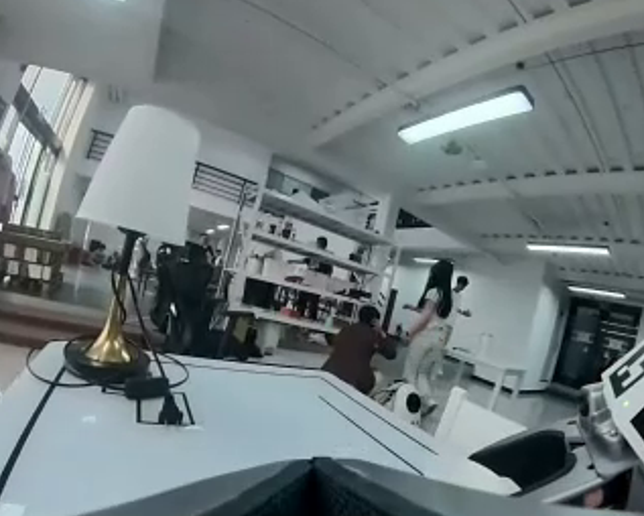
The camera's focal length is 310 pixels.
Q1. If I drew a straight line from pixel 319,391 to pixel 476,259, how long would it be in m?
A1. 5.73

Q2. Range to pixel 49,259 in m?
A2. 2.72

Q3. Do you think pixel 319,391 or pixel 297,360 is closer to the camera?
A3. pixel 319,391

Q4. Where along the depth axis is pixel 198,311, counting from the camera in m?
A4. 2.46

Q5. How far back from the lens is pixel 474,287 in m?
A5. 5.36

